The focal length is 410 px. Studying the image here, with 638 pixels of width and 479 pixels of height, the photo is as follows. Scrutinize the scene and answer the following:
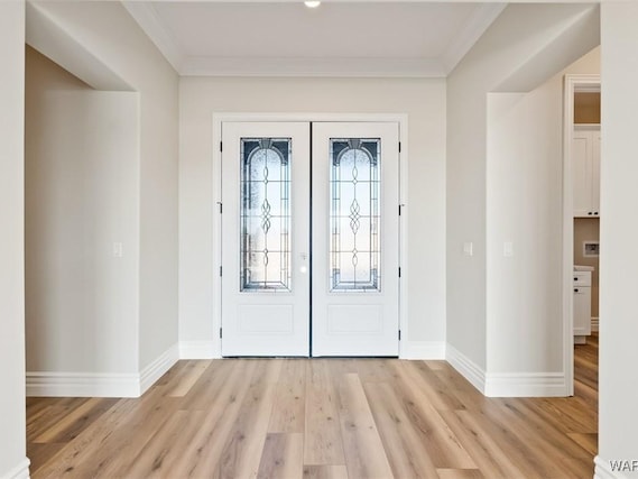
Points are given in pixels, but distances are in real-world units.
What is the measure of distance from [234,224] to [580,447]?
319 centimetres

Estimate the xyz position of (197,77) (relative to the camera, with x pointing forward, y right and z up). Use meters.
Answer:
(4.04, -1.20, 1.60)

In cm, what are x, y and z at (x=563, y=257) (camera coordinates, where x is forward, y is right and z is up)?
(315, 186, -14)

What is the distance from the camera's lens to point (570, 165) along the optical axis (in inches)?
124

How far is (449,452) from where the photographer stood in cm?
232

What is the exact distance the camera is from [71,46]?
2347 mm

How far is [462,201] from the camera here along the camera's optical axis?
3.67 meters

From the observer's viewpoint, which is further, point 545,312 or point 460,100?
point 460,100

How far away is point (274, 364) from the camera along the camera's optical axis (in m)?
3.89

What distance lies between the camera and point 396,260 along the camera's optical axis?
411cm

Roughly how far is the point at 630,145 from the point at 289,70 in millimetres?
2990

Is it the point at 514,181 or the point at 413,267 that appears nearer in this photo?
the point at 514,181

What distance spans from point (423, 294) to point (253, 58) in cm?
285

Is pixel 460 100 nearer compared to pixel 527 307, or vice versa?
pixel 527 307

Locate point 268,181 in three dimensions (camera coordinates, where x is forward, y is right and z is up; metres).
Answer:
(4.08, -0.51, 0.58)

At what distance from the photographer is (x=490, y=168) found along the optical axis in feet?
10.4

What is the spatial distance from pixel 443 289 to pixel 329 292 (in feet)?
3.76

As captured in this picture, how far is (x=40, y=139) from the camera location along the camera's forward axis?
3066mm

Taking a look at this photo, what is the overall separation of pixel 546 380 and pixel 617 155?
199 cm

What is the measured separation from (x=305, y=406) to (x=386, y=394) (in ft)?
2.18

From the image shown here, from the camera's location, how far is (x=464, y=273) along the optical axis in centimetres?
362
